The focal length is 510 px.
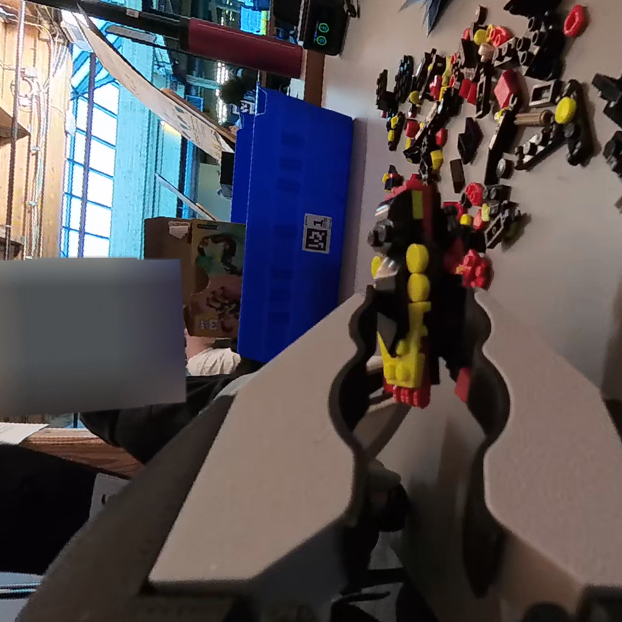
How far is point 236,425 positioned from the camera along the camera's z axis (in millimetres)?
91

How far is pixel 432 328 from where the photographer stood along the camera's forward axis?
139 millimetres

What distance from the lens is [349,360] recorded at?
10.4cm

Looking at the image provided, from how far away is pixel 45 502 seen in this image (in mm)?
230

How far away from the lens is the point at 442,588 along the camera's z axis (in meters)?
0.231

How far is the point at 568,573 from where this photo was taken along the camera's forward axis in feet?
0.187

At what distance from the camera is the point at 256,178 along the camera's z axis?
553 mm

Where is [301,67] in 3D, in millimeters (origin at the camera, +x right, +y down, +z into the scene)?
(-3, -465, 1032)

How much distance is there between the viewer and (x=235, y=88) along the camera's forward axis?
5.135m

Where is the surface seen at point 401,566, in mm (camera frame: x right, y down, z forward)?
(56, 155, 294)

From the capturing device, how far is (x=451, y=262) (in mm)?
146

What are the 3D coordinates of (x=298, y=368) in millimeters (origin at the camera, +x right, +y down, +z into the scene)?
(-1, 12, 103)
